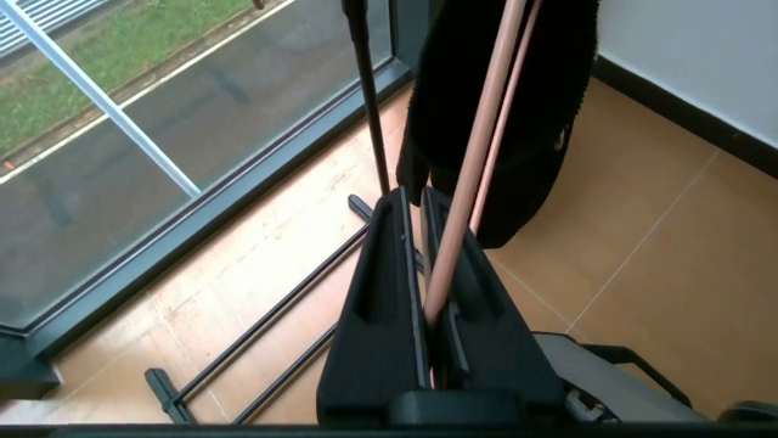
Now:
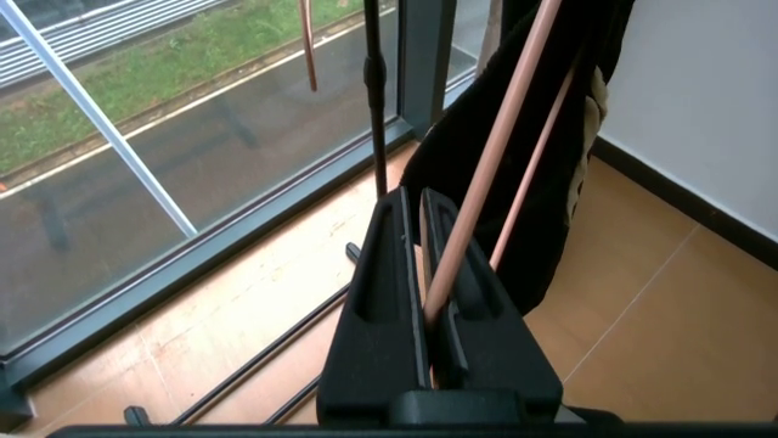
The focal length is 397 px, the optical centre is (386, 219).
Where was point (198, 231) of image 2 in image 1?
[201, 192]
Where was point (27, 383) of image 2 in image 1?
[49, 353]
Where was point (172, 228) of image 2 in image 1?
[174, 190]
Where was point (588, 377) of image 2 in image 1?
[601, 314]
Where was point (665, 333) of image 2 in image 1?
[681, 266]
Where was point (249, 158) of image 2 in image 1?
[240, 114]
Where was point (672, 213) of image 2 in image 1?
[690, 141]
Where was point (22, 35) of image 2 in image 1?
out of view
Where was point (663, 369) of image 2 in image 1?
[678, 301]
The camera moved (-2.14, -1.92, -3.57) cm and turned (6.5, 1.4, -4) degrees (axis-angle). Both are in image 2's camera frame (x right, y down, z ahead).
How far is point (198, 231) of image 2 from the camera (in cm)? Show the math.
In image 1: (201, 192)
Lens distortion: small
Corrected for the turn = (201, 192) rotated by (-6.5, -1.4, 4) degrees = (190, 224)
Parallax in x = 190 - 198 = -8 px, too small to triangulate
Depth ~ 128.1 cm
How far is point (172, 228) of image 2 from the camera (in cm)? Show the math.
In image 1: (174, 190)
Lens distortion: small
Corrected for the turn = (174, 190) rotated by (-6.5, -1.4, 4) degrees = (163, 220)
Parallax in x = 163 - 172 = -9 px, too small to triangulate
Depth ~ 119.6 cm
